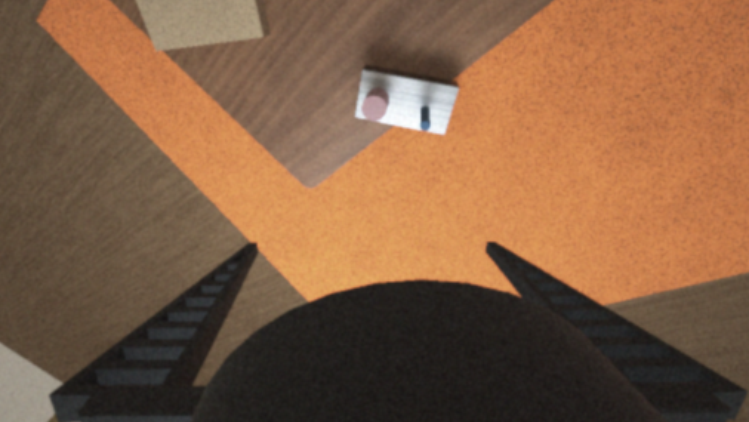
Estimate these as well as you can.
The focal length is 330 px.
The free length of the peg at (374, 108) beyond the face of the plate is 2.5 cm.
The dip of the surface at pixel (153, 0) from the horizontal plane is 0 degrees.
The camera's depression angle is 54 degrees.
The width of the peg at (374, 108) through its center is 2.2 cm.
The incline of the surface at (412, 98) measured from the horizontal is 0 degrees.
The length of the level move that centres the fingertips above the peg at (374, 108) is 2.1 cm.
